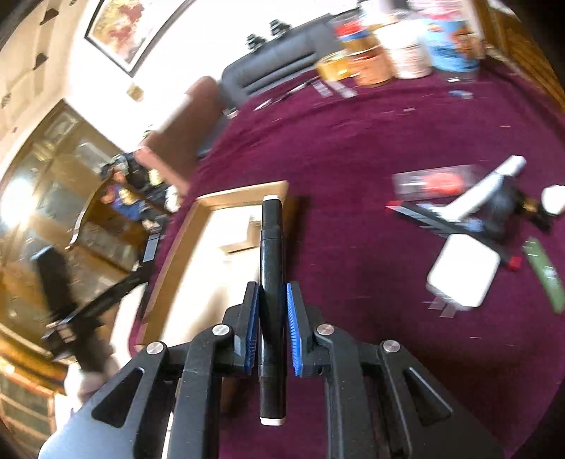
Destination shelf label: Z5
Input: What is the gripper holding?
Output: A thin black stick-like object
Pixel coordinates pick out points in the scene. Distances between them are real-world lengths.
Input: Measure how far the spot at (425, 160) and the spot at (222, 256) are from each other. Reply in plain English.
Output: Measured in 3D, the distance from the spot at (425, 160) to the spot at (222, 256) is 0.302 m.
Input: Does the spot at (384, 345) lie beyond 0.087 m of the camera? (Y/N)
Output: N
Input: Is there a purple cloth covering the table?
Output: Yes, a dark purple cloth covers the table.
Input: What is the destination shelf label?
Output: Z5
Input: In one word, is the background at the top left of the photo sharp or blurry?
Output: Blurry
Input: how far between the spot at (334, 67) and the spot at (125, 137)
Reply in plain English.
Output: The spot at (125, 137) lies at a distance from the spot at (334, 67) of about 3.168 m.
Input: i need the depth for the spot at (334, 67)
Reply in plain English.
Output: In this image, the depth of the spot at (334, 67) is roughly 0.385 m.
